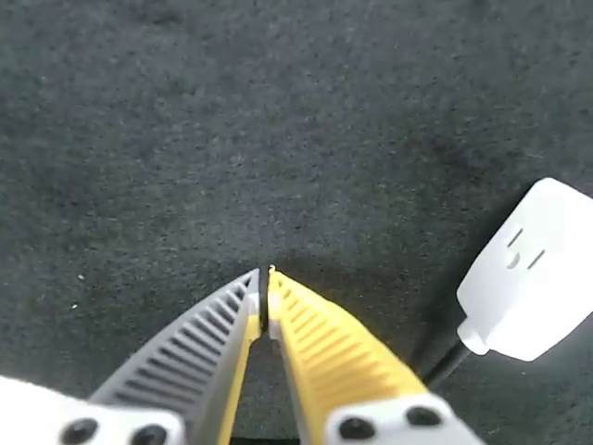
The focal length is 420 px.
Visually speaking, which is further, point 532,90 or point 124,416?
point 532,90

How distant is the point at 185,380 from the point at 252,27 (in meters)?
0.09

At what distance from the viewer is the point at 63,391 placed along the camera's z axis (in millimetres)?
168

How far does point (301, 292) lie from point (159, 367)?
0.150ft

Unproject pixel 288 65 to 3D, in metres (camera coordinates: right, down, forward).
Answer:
(0.000, -0.042, 0.117)

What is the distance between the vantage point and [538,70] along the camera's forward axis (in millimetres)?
117

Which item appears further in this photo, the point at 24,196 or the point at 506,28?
the point at 24,196

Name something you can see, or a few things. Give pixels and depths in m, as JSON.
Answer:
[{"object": "outlet socket", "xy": [533, 268], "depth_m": 0.116}]

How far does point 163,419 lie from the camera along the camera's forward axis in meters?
0.07

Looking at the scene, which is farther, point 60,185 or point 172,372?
point 60,185

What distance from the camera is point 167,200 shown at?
5.25 inches

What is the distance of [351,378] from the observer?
88 mm

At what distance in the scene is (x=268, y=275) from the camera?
144 millimetres

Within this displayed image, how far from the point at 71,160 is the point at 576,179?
0.15m

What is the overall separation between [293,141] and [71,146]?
6.6 cm

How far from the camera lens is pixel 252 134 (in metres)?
0.12

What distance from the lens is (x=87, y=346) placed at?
0.16m

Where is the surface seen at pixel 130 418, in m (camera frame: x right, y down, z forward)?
(-0.027, 0.034, 0.072)
